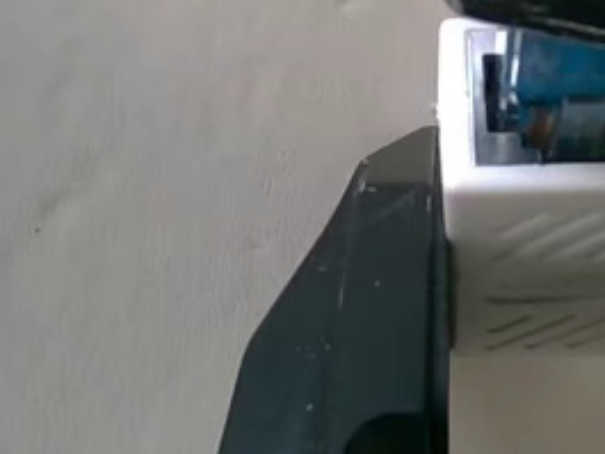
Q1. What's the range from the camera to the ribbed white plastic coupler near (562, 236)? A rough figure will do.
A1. That's 7 centimetres.

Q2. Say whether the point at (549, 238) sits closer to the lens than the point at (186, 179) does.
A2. yes

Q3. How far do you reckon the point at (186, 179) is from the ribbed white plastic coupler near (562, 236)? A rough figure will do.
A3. Just about 5 centimetres.

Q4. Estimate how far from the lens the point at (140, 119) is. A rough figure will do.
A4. About 10 centimetres.

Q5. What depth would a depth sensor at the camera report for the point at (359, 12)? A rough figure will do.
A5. It's roughly 11 centimetres from the lens.

